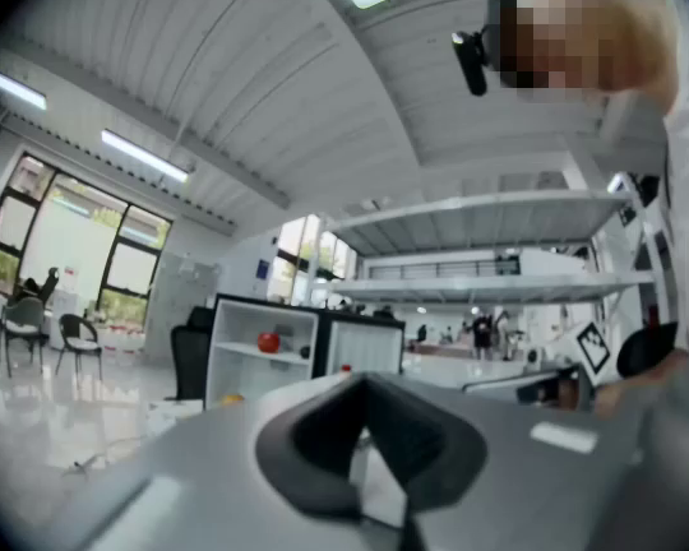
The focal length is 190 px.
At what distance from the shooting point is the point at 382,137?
5.130 feet

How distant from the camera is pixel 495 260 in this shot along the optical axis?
4326mm

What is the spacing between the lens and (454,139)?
1355 mm

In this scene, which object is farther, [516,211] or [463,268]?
[463,268]

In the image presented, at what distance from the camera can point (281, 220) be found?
2976mm

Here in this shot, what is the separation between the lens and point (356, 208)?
441.8 centimetres

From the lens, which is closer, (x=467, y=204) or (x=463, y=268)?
(x=467, y=204)

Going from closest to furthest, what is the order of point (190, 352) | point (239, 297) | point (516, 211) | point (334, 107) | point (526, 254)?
point (239, 297) < point (516, 211) < point (190, 352) < point (334, 107) < point (526, 254)

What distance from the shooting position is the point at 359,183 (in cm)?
209.9

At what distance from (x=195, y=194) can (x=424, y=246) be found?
3.672 m

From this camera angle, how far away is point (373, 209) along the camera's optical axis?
4338 mm

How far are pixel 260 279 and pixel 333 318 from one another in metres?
4.183

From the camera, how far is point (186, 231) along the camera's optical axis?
303.4 cm

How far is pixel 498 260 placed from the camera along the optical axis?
4.292 metres

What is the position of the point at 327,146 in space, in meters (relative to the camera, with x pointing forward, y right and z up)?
(1.772, -0.195, 1.329)

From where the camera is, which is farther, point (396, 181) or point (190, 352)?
point (396, 181)

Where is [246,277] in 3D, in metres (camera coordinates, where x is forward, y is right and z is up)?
(4.034, -2.143, -0.038)

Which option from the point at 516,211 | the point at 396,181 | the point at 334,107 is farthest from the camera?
the point at 396,181

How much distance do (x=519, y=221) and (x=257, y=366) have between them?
1560 millimetres

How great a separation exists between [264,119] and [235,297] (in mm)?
1824

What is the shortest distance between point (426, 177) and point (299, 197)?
1.792 metres

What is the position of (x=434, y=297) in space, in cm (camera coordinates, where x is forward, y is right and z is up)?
(115.5, 57.7, -14.4)
